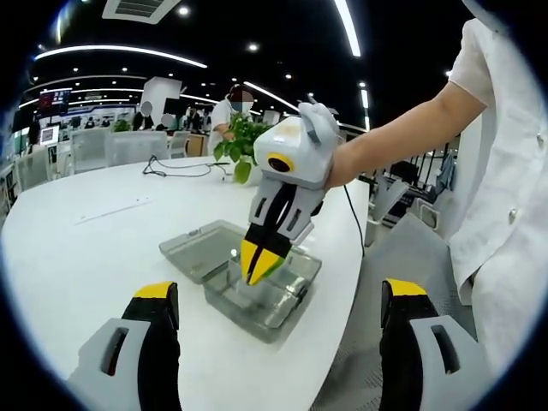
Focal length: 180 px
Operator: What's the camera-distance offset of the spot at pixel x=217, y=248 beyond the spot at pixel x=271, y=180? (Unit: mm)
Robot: 78
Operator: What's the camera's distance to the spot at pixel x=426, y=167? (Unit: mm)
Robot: 3552
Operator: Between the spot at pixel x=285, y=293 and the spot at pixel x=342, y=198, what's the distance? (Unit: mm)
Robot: 728
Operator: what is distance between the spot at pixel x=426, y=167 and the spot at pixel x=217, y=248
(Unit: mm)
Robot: 5349
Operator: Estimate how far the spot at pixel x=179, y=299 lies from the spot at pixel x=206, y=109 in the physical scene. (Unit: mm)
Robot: 5719
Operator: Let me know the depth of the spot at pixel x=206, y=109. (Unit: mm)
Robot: 4615
